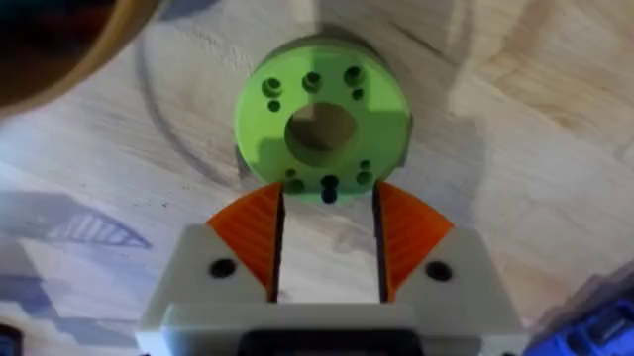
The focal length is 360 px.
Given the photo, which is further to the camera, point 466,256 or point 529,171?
point 529,171

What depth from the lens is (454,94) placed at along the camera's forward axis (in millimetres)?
189

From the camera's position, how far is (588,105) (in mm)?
190

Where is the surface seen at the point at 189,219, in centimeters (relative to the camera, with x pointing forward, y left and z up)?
(24.4, 8.9, -3.1)

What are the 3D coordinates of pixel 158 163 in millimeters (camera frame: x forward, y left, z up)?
(219, 99, 5)

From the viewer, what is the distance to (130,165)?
0.221 meters

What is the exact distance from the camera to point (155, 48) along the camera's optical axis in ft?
0.591

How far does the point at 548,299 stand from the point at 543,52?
199mm

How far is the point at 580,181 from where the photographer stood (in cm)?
21.7

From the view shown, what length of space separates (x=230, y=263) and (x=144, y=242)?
6.51 inches

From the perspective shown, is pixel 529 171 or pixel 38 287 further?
pixel 38 287

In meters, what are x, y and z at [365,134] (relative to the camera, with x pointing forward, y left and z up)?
(0.182, -0.022, 0.019)

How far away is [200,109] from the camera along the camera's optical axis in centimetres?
19.8

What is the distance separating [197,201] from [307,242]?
3.11 inches

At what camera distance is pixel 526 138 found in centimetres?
20.2

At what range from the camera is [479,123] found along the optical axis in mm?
197

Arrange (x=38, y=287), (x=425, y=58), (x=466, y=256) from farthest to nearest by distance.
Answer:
(x=38, y=287), (x=425, y=58), (x=466, y=256)

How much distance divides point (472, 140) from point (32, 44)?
0.686 feet

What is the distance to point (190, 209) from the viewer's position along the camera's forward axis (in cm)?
23.9

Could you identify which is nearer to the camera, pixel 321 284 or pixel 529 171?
pixel 529 171

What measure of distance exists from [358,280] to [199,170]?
0.464 ft

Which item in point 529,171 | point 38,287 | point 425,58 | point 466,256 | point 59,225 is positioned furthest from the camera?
point 38,287

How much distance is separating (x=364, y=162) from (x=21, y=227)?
9.64 inches
